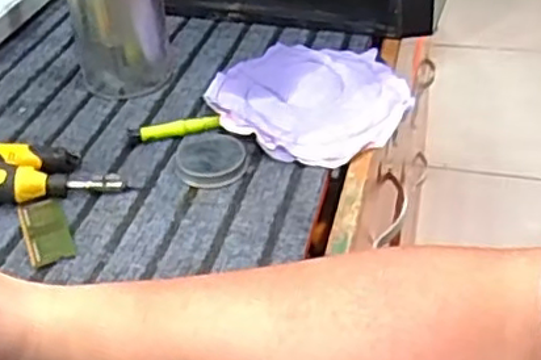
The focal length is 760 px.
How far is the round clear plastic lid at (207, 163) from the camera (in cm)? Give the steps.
Opposite edges: (175, 160), (249, 160)
Real size ≈ 5.7 cm
Size in pixels = 249 - 175 = 74 px
Distance = focal length · real size / size in pixels = 760 · 5.7 / 74 = 58.5 cm
